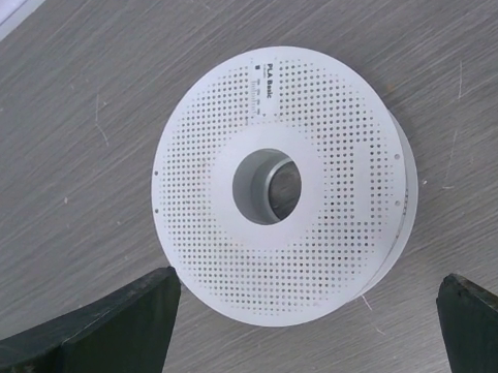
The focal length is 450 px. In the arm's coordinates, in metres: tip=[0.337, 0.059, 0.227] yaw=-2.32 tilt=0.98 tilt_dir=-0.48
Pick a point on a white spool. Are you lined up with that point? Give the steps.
White spool: at (282, 107)
Going straight down, the gripper lands at: (410, 265)
Offset right in the picture: about -0.075 m
Offset up in the picture: about 0.112 m
Picture right, in the arm's axes = (cos(yaw), sin(yaw)) = (cos(-2.32), sin(-2.32)) = (-0.681, -0.732)
Picture up, in the arm's axes = (-sin(yaw), cos(yaw)) = (0.732, -0.681)
Move = offset right * picture right + offset up * picture up = -0.075 * (-0.681, -0.732) + 0.112 * (0.732, -0.681) = (0.133, -0.021) m
New position = tip + move = (0.337, 0.059) + (0.133, -0.021) = (0.470, 0.038) m
Length of the move = sqrt(0.133^2 + (-0.021)^2) = 0.135 m
Lined up (within 0.02 m)? 0.135 >= 0.02, so no
